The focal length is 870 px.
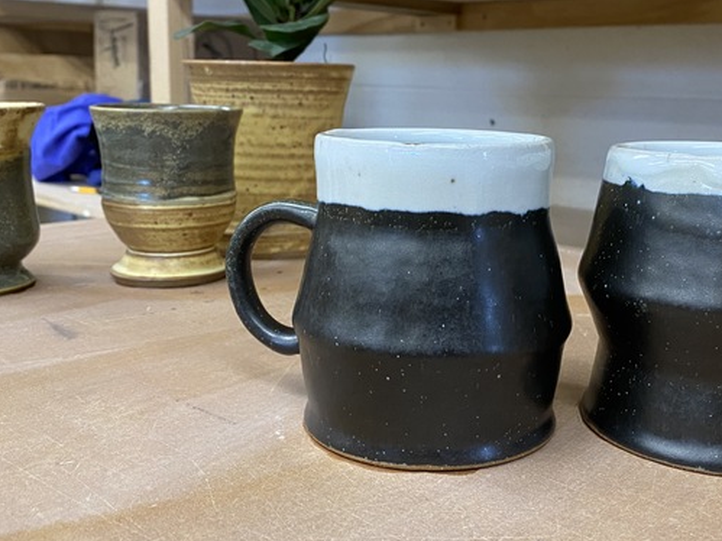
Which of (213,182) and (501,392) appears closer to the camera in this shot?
(501,392)

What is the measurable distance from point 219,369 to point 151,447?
0.10 meters

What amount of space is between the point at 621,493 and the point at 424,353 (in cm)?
10

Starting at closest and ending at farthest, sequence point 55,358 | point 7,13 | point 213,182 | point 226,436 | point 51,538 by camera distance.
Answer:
point 51,538 < point 226,436 < point 55,358 < point 213,182 < point 7,13

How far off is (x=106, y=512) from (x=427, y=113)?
4.23 feet

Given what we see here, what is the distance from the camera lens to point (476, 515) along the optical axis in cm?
33

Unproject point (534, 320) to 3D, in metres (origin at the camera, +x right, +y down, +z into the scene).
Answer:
(0.07, 0.02, 0.36)

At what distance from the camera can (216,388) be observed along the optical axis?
1.54 feet

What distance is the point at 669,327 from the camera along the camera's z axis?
348 mm

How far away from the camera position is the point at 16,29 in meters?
1.80

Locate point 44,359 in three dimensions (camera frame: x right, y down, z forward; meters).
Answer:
(-0.18, 0.05, 0.51)

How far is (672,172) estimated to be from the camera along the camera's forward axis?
1.14ft

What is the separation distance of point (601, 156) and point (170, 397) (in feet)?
3.31

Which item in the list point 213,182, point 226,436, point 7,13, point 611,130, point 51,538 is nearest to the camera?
point 51,538

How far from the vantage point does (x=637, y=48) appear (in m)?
1.24

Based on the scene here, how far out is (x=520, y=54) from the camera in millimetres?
1383

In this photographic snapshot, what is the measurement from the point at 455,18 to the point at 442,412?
121cm

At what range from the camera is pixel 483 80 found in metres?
1.44

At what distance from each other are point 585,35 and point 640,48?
0.31 feet

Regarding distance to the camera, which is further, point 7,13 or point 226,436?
point 7,13

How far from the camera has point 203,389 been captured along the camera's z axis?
0.47 metres

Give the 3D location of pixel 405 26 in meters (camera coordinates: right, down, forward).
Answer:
(0.08, -0.43, 1.53)

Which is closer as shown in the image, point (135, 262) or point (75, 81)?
point (135, 262)
